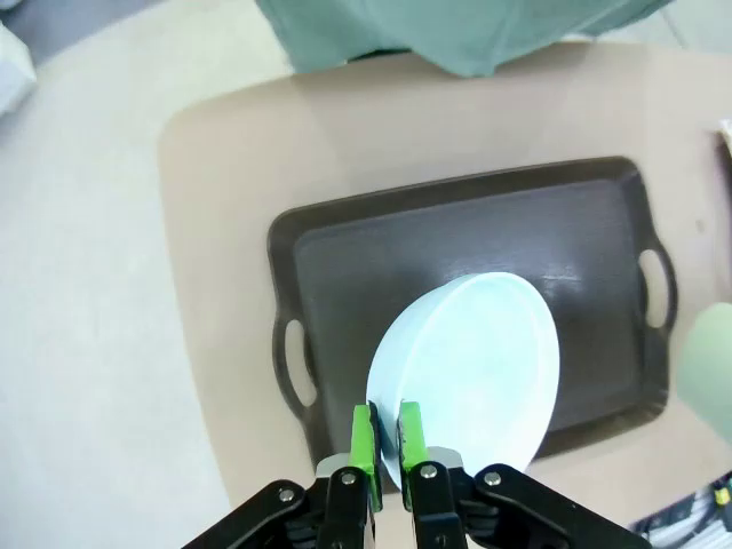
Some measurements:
What's the distance between the dark tray near column 458, row 229 and point column 348, row 97? I need it in cm. About 17.7cm.
Point column 379, row 168 — depth? I need it in cm. Maybe 40.3cm.
Tell me how far into the scene point column 348, row 97 sits, measured from the camera. I need it in cm. Depth: 40.1cm.
How far is the dark tray near column 458, row 229 from where the picture was taken? I need it in cm. Looks like 40.2cm.
Judge whether point column 448, row 120 lies more than 80cm away from the camera. No.
If I drew a straight line from point column 459, row 183 to point column 379, row 168, how long would it be? I need it in cm. ~8.2cm
I need the actual distance from point column 215, row 165 to point column 395, row 137, not the on-screen one. I need it in cm. Looks like 18.5cm.
